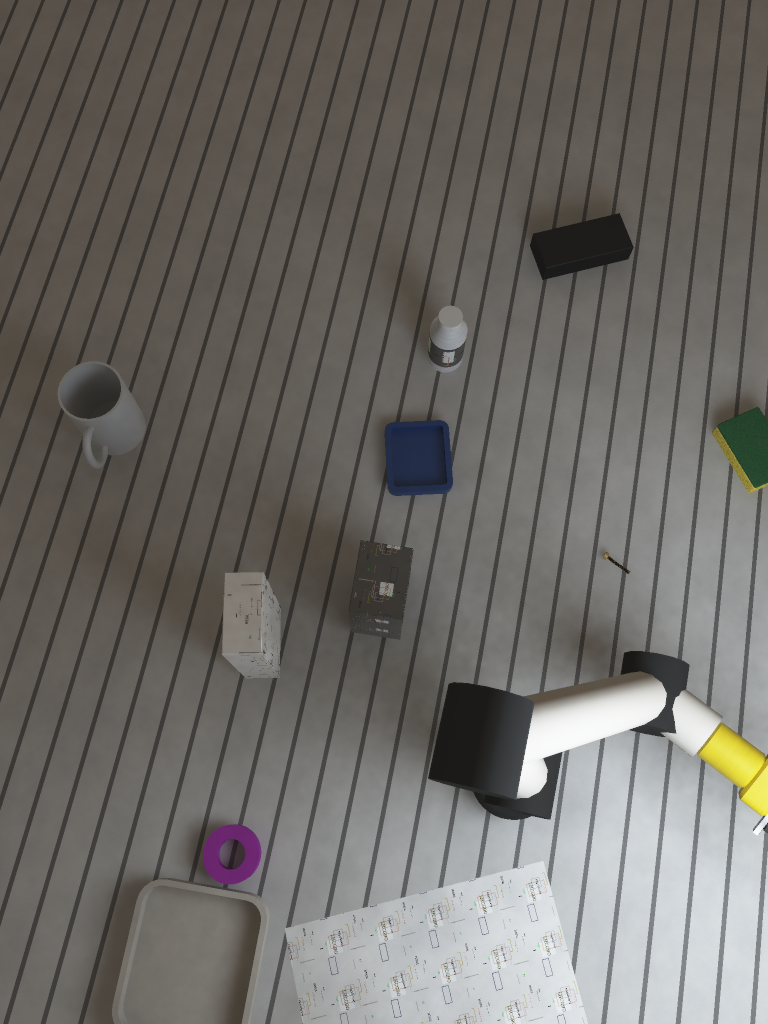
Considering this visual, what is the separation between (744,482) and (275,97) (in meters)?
0.86

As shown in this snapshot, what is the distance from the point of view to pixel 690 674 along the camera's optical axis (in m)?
1.11

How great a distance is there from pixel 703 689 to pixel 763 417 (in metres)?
0.36

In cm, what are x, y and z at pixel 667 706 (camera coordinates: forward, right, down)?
(96.0, 29.3, 20.1)

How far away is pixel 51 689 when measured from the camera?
1102 millimetres

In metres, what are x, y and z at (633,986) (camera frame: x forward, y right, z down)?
(1.008, 0.271, 0.514)

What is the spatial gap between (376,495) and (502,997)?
0.59m

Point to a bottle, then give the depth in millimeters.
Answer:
(447, 339), 1154 millimeters

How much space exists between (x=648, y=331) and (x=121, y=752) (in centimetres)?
86.0

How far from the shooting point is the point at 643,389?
1225mm

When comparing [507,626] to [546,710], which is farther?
[507,626]

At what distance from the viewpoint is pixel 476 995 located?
1.00 meters

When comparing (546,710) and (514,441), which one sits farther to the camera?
(514,441)

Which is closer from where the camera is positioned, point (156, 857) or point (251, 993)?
point (251, 993)

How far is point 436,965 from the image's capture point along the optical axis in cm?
101.3

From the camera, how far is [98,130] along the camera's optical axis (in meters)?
1.35

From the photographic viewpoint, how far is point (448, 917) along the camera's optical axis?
1.03 meters

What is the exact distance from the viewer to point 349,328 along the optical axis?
4.103 feet
